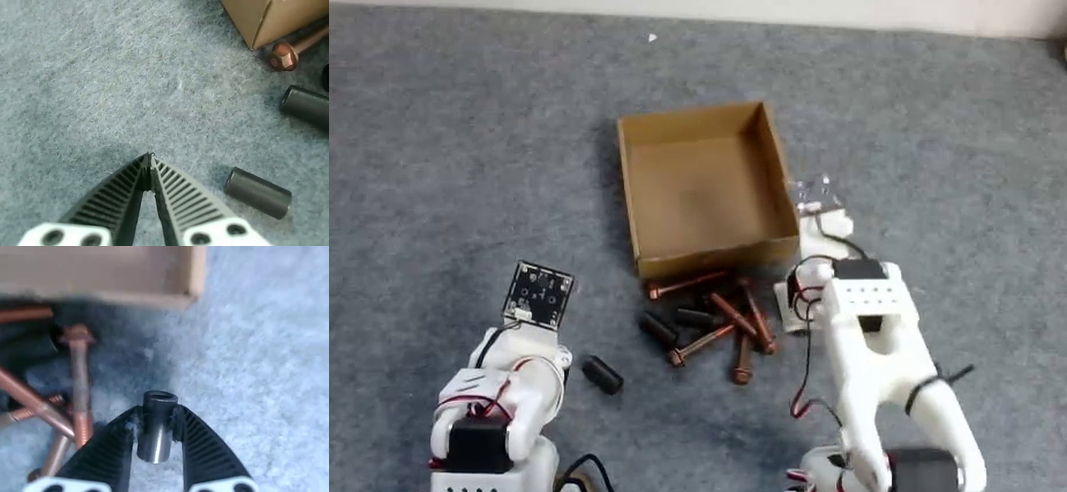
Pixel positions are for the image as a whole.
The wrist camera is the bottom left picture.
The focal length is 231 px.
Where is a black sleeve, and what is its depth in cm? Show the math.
Location: (155, 438)
Edge pixels: (151, 463), (162, 391)
Apparent span = sqrt((162 - 151)**2 + (463 - 391)**2) = 73 px
Real span ~ 3.6 cm
Depth = focal length * real span / apparent span = 231 * 3.6 / 73 = 11.4 cm
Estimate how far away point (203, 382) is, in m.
0.14
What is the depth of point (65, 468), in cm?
7.9
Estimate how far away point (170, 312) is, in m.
0.13
